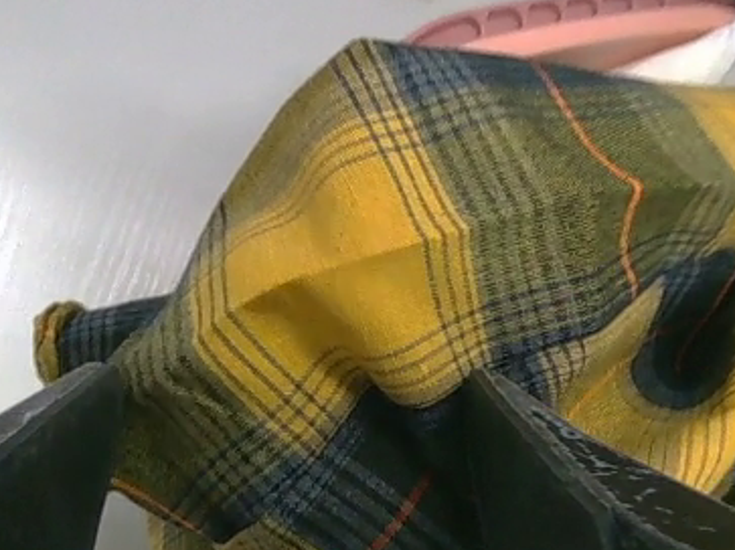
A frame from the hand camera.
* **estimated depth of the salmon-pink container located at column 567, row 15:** 21.9 centimetres
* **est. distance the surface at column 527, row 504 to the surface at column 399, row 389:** 5.0 centimetres
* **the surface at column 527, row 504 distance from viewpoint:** 8.7 centimetres
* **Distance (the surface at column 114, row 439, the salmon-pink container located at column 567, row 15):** 16.9 centimetres
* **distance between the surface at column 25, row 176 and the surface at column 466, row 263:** 22.7 centimetres
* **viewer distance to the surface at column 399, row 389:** 13.6 centimetres
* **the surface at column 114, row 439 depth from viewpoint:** 11.1 centimetres
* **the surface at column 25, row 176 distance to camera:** 30.6 centimetres
